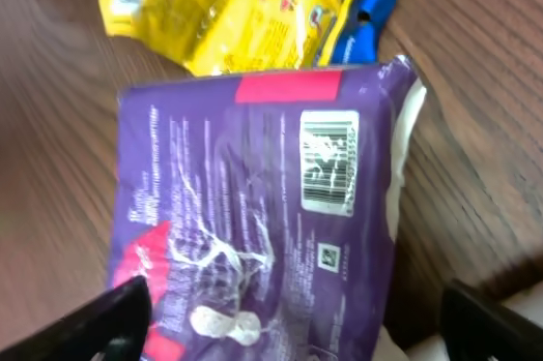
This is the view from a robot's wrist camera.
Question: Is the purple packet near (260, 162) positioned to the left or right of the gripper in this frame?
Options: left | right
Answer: left

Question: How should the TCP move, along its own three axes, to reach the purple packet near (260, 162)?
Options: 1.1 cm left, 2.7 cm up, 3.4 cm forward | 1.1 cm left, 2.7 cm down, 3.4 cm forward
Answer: 1.1 cm left, 2.7 cm up, 3.4 cm forward

